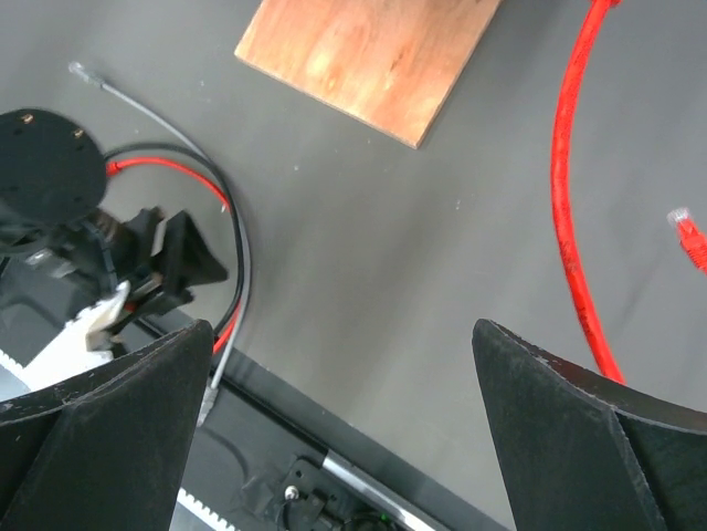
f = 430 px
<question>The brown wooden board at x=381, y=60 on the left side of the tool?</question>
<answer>no</answer>
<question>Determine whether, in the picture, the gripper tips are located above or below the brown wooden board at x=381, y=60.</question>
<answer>below</answer>
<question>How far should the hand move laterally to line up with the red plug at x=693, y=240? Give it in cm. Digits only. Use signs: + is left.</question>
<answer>-30.9</answer>
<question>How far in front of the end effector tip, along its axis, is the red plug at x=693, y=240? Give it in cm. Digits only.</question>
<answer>18.5</answer>
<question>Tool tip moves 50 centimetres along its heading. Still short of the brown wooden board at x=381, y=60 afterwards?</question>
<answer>no</answer>
